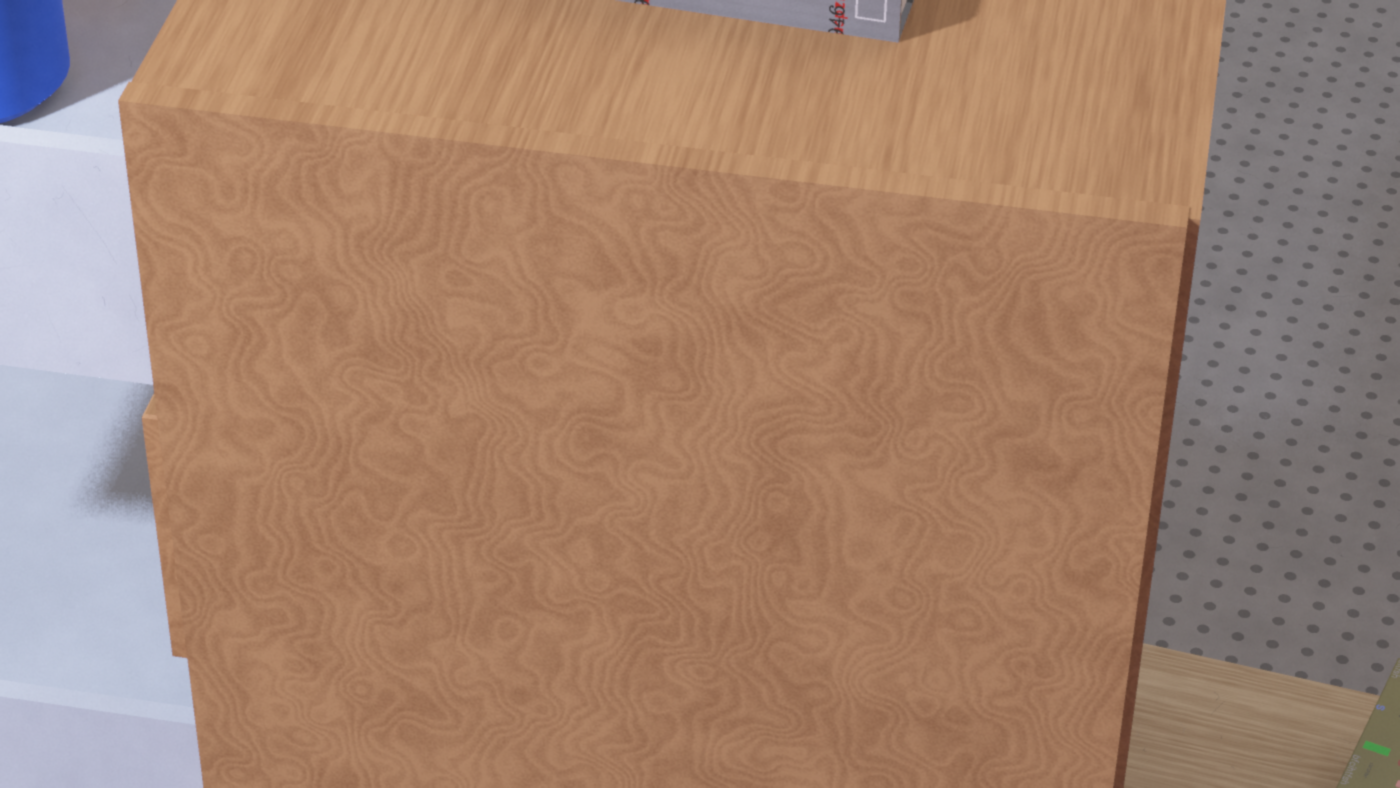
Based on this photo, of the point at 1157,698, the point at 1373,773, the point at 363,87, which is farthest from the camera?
the point at 1157,698

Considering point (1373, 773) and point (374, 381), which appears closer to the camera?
point (374, 381)

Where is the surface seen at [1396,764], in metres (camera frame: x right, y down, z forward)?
(0.328, 0.175, 1.550)

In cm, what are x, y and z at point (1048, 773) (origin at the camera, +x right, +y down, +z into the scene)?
(11.4, 12.4, 107.2)

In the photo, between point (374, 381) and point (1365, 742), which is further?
point (1365, 742)

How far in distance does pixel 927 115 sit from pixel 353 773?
1.081 feet

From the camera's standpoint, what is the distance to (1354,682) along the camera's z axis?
2.814 meters

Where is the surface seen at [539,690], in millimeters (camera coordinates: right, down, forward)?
(-53, 98, 1092)

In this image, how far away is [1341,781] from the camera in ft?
5.058

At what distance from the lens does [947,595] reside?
103.1cm

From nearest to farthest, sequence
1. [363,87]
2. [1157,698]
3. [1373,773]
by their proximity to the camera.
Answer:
[363,87] < [1373,773] < [1157,698]

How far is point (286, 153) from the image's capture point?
96.8 centimetres

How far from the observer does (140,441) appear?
55.55 inches

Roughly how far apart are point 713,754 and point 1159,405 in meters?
0.217

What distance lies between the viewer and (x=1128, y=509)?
99.5cm

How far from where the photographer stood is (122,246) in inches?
40.37

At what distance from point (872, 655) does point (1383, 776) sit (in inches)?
22.30

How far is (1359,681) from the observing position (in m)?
2.815

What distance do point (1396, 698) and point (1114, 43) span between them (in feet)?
2.208

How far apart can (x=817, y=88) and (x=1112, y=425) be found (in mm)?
133

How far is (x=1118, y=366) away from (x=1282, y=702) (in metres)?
0.741

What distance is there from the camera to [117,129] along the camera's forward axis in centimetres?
116.4
